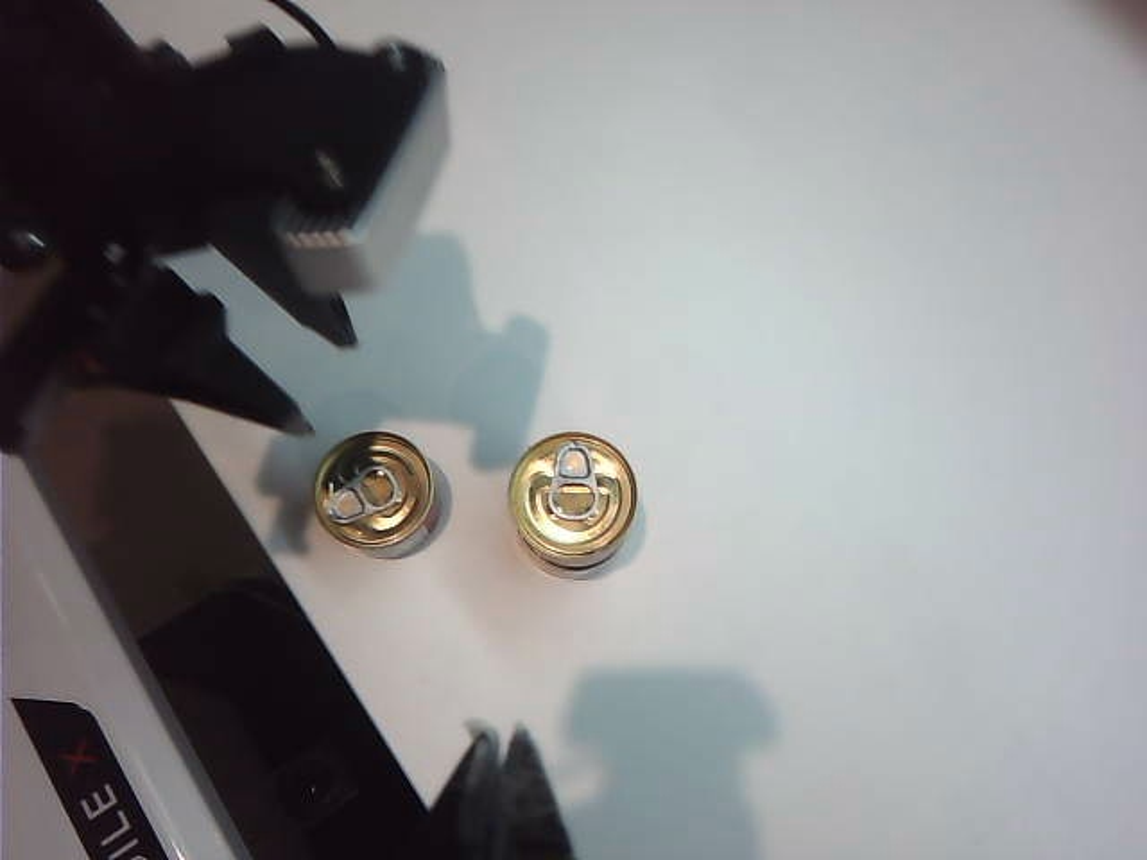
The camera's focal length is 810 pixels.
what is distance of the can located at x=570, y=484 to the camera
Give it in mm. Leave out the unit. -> 338
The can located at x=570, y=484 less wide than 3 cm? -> no
